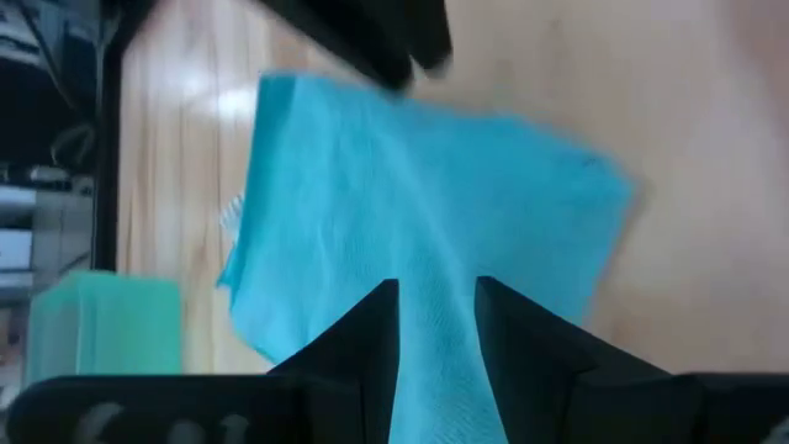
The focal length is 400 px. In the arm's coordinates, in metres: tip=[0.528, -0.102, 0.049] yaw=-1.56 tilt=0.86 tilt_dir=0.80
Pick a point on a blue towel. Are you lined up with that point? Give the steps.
Blue towel: at (419, 210)
Spot straight below the gripper: (505, 299)
Error right in the image ≈ -0.033 m
Error up in the image ≈ 0.037 m
Image right, in the arm's axes = (cos(yaw), sin(yaw)) = (cos(-1.56), sin(-1.56)) = (0.011, -1.000)
Image up, in the arm's axes = (-sin(yaw), cos(yaw)) = (1.000, 0.011)
Move = error right × image right + error up × image up = -0.033 × (0.011, -1.000) + 0.037 × (1.000, 0.011) = (0.037, 0.033) m
New position = tip + move = (0.528, -0.102) + (0.037, 0.033) = (0.565, -0.069) m
Length of the move = √(0.037² + 0.033²) = 0.050 m
Lined up (within 0.02 m)? 0.050 ≥ 0.02, so no
